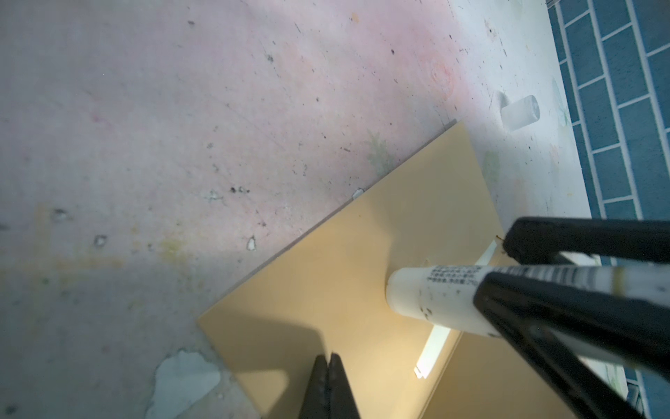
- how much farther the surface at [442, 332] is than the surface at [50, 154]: 79 mm.
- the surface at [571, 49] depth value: 475 mm.
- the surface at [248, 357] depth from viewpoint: 85 mm.
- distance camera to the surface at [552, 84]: 387 mm.
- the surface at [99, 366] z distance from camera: 65 mm.
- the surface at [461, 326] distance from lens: 93 mm.
